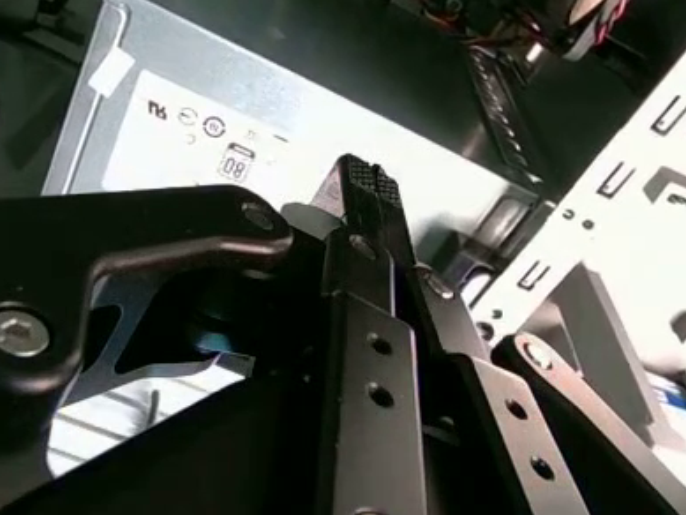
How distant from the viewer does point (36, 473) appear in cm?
7.0

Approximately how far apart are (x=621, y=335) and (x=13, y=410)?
345 millimetres

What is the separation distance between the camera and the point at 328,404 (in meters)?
0.08

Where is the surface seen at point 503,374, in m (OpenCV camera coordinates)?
(0.024, 0.017, 0.104)

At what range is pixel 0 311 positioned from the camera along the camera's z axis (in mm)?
72

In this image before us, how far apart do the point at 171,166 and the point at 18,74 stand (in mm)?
155

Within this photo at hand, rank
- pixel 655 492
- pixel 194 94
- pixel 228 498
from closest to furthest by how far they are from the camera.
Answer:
pixel 228 498
pixel 655 492
pixel 194 94

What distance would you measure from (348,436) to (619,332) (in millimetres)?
323

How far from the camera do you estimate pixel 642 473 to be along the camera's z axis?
9.9 cm

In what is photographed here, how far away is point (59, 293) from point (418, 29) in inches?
10.28

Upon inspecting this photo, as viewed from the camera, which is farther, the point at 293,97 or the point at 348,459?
the point at 293,97

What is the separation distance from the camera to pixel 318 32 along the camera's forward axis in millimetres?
236

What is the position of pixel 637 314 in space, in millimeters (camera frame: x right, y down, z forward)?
(181, 35, 434)

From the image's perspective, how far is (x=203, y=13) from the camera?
7.78 inches

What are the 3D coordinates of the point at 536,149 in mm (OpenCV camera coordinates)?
(68, -38, 248)

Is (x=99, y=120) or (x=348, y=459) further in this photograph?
(x=99, y=120)

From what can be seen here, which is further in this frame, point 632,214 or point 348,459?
point 632,214

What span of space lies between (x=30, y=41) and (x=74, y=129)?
0.17 m

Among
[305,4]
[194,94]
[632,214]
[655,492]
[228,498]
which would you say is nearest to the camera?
[228,498]

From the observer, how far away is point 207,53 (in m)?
0.19

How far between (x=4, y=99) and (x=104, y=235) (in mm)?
245

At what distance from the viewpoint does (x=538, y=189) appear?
0.22 metres

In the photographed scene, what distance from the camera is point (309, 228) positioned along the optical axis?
0.14 m
